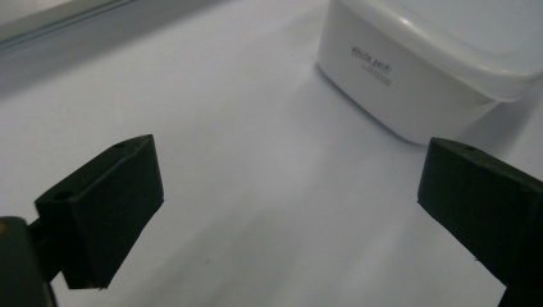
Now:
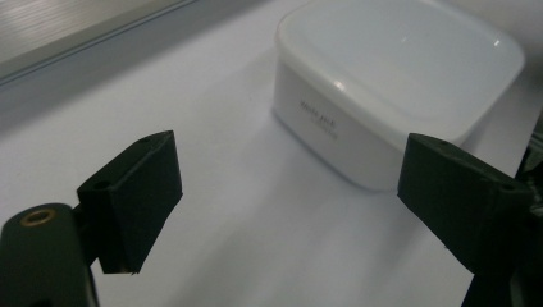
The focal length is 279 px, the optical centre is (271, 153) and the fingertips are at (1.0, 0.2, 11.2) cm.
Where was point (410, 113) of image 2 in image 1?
[481, 48]
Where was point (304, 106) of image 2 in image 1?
[355, 52]
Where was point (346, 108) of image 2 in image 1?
[409, 44]
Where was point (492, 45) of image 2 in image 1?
out of view
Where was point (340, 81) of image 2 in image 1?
[405, 17]
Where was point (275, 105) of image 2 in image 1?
[320, 59]
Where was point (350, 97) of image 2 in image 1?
[415, 32]
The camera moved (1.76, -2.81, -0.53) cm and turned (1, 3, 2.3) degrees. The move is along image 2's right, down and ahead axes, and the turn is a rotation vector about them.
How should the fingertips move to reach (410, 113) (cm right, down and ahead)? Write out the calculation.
Match in image 1: (481, 48)
Lens distortion: small
Corrected for the turn = (481, 48) rotated by (-1, -3, -2.3) degrees = (454, 50)
Shift in y = 50 − 113 = -63 px
Pixels from centre = 50 − 153 = -103 px
Depth = (focal length × move down − pixels from centre × move ahead) / shift = (279 × (-2.81) − (-103) × (-0.53)) / (-63) = (-783.99 − 54.59) / (-63) = -838.58 / (-63) = 13.3 cm
Right of the camera = (x − centre x) × depth / focal length = (410 − 271) × 13.3 / 279 = 6.6 cm
Down from the camera = (y − centre y) × depth / focal length = (113 − 153) × 13.3 / 279 = -1.9 cm
Offset = (right, down, depth) − fingertips = (6.6, -1.9, 13.3) − (1.0, 0.2, 11.2) = (5.6, -2.1, 2.1) cm
If I closed now, would that point be between the fingertips? no
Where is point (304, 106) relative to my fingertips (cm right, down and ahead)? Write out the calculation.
Match in image 1: (355, 52)
Lens distortion: small
Corrected for the turn = (355, 52) rotated by (-1, -3, -2.3) degrees = (335, 56)
Shift in y = 56 − 106 = -50 px
Pixels from centre = 56 − 153 = -97 px
Depth = (focal length × move down − pixels from centre × move ahead) / shift = (279 × (-2.81) − (-97) × (-0.53)) / (-50) = (-783.99 − 51.41) / (-50) = -835.4 / (-50) = 16.7 cm
Right of the camera = (x − centre x) × depth / focal length = (304 − 271) × 16.7 / 279 = 2.0 cm
Down from the camera = (y − centre y) × depth / focal length = (106 − 153) × 16.7 / 279 = -2.8 cm
Offset = (right, down, depth) − fingertips = (2.0, -2.8, 16.7) − (1.0, 0.2, 11.2) = (1.0, -3.0, 5.5) cm
If I closed now, would that point be between the fingertips? no
